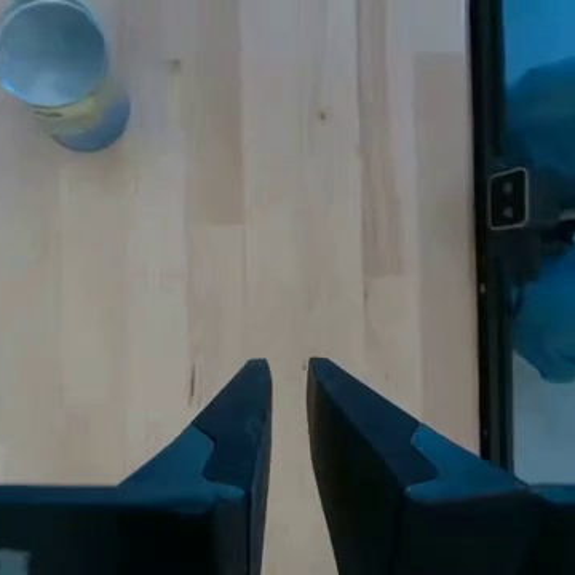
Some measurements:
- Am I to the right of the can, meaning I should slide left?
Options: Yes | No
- Yes
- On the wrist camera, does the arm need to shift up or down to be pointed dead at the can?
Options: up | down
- up
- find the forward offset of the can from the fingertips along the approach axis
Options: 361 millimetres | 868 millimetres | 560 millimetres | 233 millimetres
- 233 millimetres
